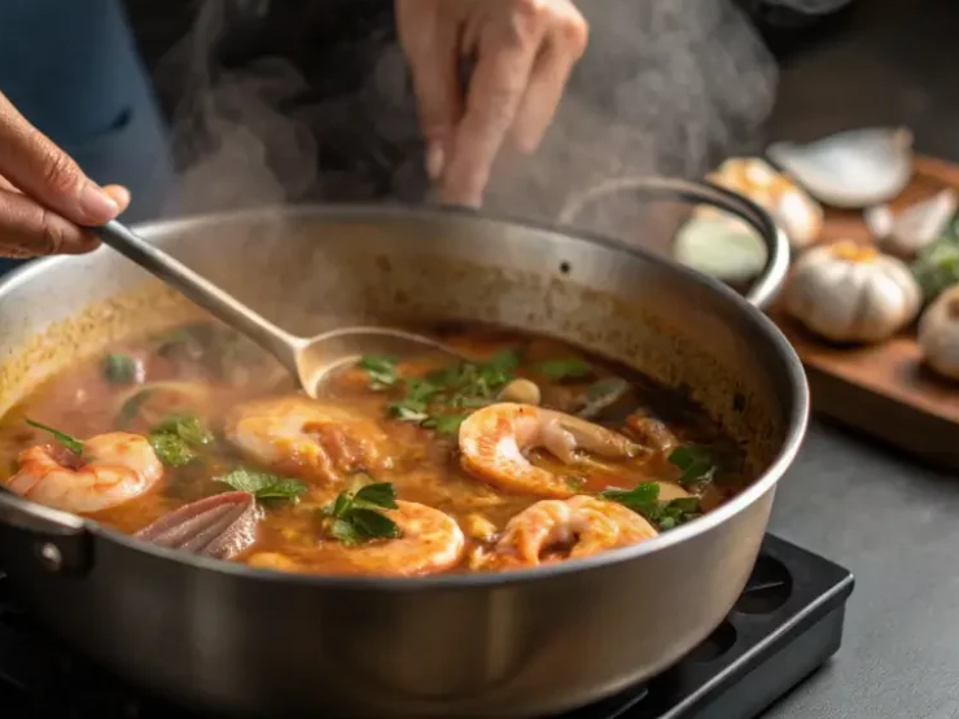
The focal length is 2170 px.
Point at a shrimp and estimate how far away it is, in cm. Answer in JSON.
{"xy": [381, 557], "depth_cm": 78.7}
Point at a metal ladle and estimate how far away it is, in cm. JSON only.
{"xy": [115, 236], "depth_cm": 85.4}
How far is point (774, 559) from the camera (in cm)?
82.4
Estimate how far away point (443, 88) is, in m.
1.026
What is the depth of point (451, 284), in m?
0.994
